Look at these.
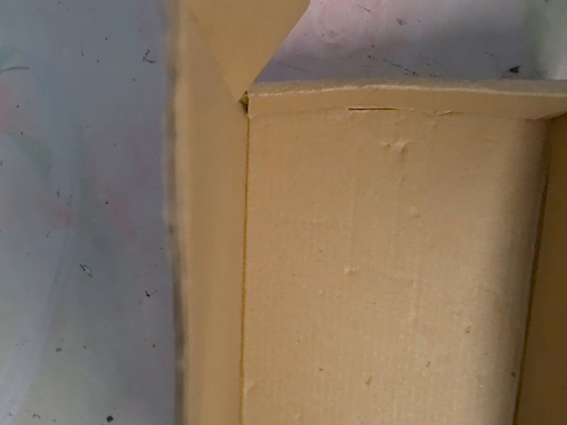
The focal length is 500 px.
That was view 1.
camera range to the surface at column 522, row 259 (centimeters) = 26.8
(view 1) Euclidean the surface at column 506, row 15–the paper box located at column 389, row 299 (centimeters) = 13.1
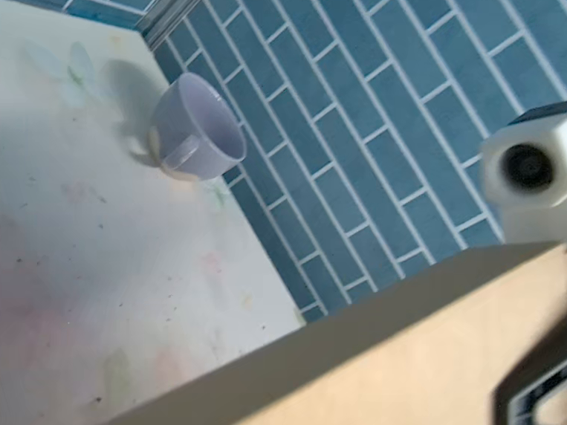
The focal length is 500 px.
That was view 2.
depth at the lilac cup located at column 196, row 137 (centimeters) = 54.2
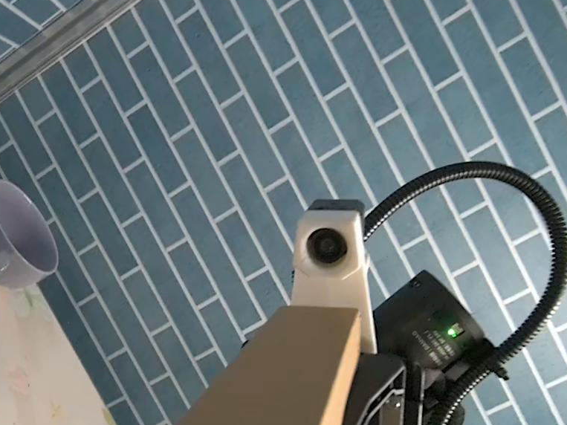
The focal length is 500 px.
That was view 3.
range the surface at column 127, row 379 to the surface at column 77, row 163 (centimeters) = 32.0
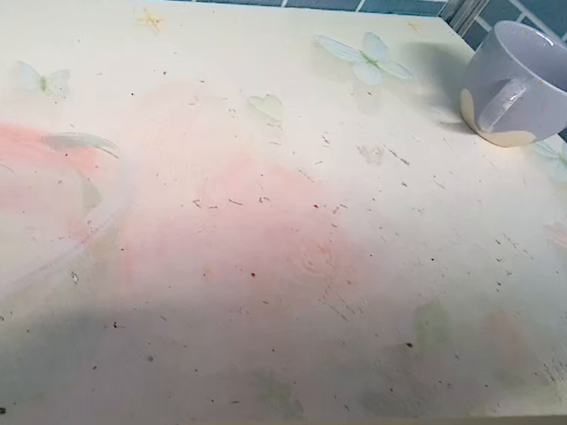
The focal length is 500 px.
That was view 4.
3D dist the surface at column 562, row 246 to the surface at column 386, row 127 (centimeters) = 18.9
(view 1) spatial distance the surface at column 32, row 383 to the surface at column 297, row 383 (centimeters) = 15.3
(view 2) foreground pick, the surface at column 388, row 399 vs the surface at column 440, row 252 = surface at column 388, row 399
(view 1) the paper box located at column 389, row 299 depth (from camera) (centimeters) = 26.5
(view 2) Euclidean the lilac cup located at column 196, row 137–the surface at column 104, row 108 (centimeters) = 11.8
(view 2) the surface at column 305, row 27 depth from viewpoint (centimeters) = 74.3
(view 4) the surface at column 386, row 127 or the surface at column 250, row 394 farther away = surface at column 386, row 127
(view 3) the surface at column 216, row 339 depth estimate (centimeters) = 73.8
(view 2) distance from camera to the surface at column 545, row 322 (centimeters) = 20.7
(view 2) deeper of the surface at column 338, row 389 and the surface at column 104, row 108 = surface at column 104, row 108
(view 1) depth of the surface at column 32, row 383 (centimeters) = 26.2
